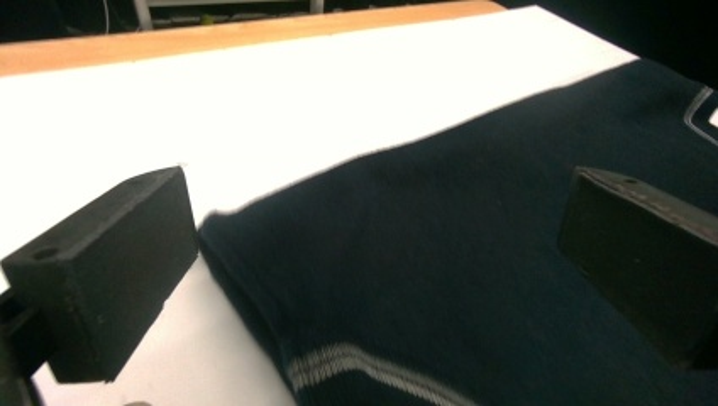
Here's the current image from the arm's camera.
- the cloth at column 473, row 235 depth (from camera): 22.5 cm
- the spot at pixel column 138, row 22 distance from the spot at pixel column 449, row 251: 164.0 cm
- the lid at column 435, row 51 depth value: no lid visible
